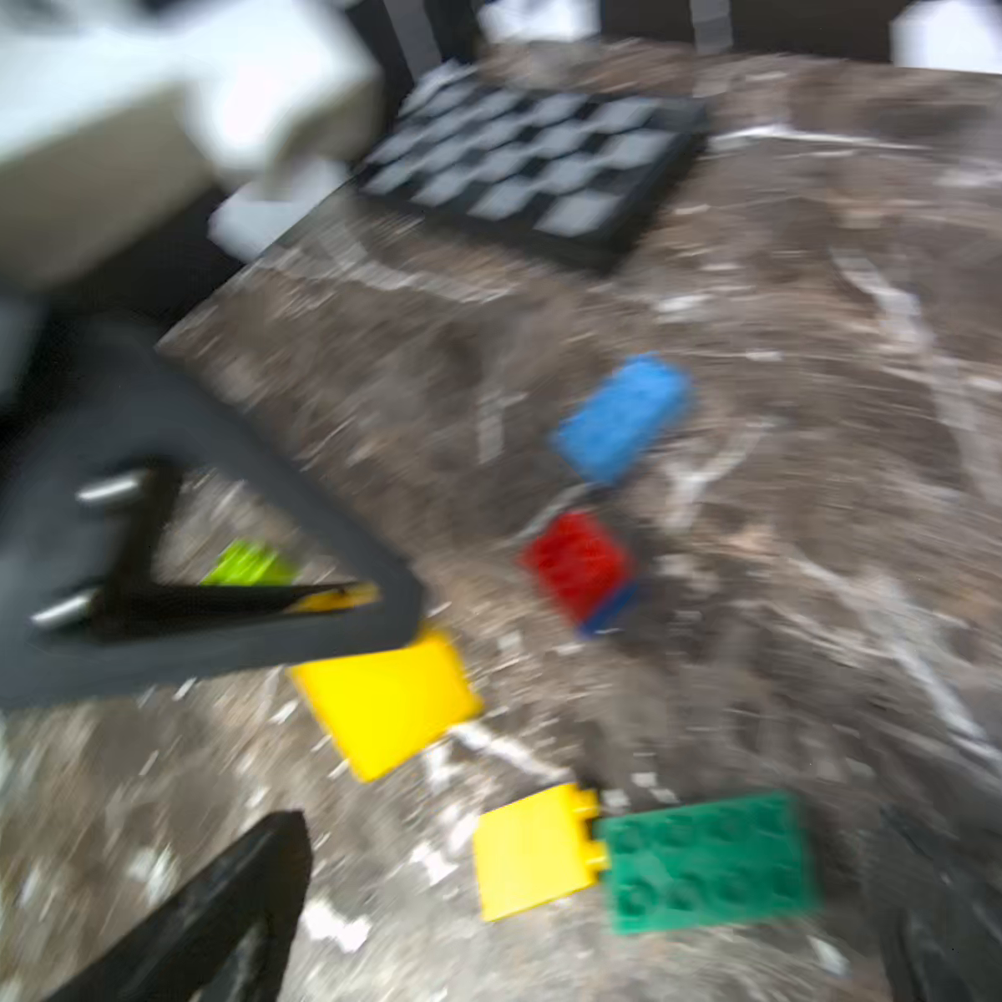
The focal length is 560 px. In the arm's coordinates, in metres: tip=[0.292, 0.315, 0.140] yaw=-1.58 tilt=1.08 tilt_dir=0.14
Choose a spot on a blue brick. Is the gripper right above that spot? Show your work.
Blue brick: pixel (638, 402)
Spot straight below the gripper: (665, 880)
Gap right in the image ≈ 0.002 m
Gap up in the image ≈ 0.189 m
Image right, in the arm's axes = (cos(yaw), sin(yaw)) = (cos(-1.58), sin(-1.58)) = (-0.009, -1.000)
Image up, in the arm's axes = (-sin(yaw), cos(yaw)) = (1.000, -0.009)
Move = gap right · image right + gap up · image up = 0.002 · (-0.009, -1.000) + 0.189 · (1.000, -0.009) = (0.189, -0.004) m
New position = tip + move = (0.292, 0.315) + (0.189, -0.004) = (0.481, 0.311) m
Distance to move = √(0.189² + (-0.004)²) = 0.189 m
Lined up (within 0.02 m)? 0.189 ≥ 0.02, so no
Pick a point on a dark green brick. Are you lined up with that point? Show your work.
Dark green brick: pixel (711, 864)
Spot straight below the gripper: (665, 880)
Gap right in the image ≈ 0.015 m
Gap up in the image ≈ 0.003 m
Image right, in the arm's axes = (cos(yaw), sin(yaw)) = (cos(-1.58), sin(-1.58)) = (-0.009, -1.000)
Image up, in the arm's axes = (-sin(yaw), cos(yaw)) = (1.000, -0.009)
Move = gap right · image right + gap up · image up = 0.015 · (-0.009, -1.000) + 0.003 · (1.000, -0.009) = (0.003, -0.015) m
New position = tip + move = (0.292, 0.315) + (0.003, -0.015) = (0.295, 0.300) m
Distance to move = √(0.003² + (-0.015)²) = 0.015 m
Lined up (within 0.02 m)? 0.015 < 0.02, so yes
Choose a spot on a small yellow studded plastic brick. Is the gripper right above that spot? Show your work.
Small yellow studded plastic brick: pixel (538, 857)
Spot straight below the gripper: (665, 880)
Gap right in the image ≈ -0.045 m
Gap up in the image ≈ 0.007 m
Image right, in the arm's axes = (cos(yaw), sin(yaw)) = (cos(-1.58), sin(-1.58)) = (-0.009, -1.000)
Image up, in the arm's axes = (-sin(yaw), cos(yaw)) = (1.000, -0.009)
Move = gap right · image right + gap up · image up = -0.045 · (-0.009, -1.000) + 0.007 · (1.000, -0.009) = (0.007, 0.045) m
New position = tip + move = (0.292, 0.315) + (0.007, 0.045) = (0.299, 0.360) m
Distance to move = √(0.007² + 0.045²) = 0.046 m
Lined up (within 0.02 m)? 0.046 ≥ 0.02, so no
